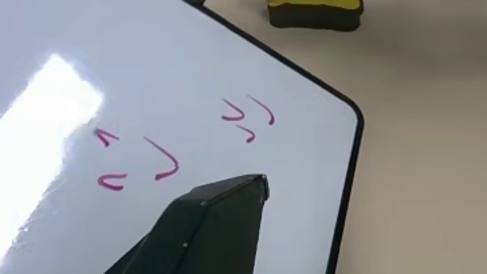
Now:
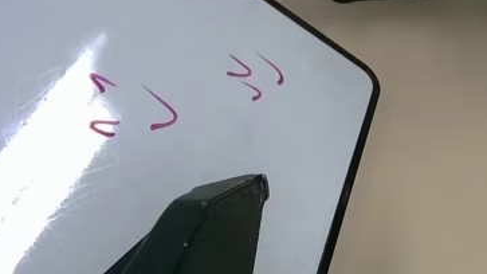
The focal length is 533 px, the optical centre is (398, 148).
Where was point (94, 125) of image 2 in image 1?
[103, 180]
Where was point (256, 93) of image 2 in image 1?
[250, 135]
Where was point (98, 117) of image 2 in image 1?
[106, 171]
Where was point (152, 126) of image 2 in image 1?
[156, 177]
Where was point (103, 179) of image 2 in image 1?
[117, 231]
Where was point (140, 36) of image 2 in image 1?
[138, 89]
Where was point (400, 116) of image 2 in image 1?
[382, 144]
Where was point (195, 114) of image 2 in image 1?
[194, 161]
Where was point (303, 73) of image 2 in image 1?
[291, 111]
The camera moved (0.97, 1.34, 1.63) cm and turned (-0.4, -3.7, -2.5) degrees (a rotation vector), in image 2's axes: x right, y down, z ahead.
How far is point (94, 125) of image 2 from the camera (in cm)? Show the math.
Same point in image 1: (103, 180)
Lens distortion: small
With the camera's turn undone = (103, 180) rotated by (0.4, 3.7, 2.5) degrees = (146, 164)
Shift in x = 146 - 94 = 52 px
Pixels from centre = 146 - 398 = -252 px
Depth = (focal length * move right - pixels from centre * move ahead) / shift = (533 * 0.97 - (-252) * 1.63) / 52 = (517.01 - (-410.76)) / 52 = 927.77 / 52 = 17.8 cm
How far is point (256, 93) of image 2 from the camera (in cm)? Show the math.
Same point in image 1: (250, 135)
Lens distortion: small
With the camera's turn undone = (250, 135) rotated by (0.4, 3.7, 2.5) degrees = (287, 126)
Shift in y = 126 - 93 = 33 px
Pixels from centre = 126 - 148 = -22 px
Depth = (focal length * move down - pixels from centre * move ahead) / shift = (533 * 1.34 - (-22) * 1.63) / 33 = (714.22 - (-35.86)) / 33 = 750.08 / 33 = 22.7 cm
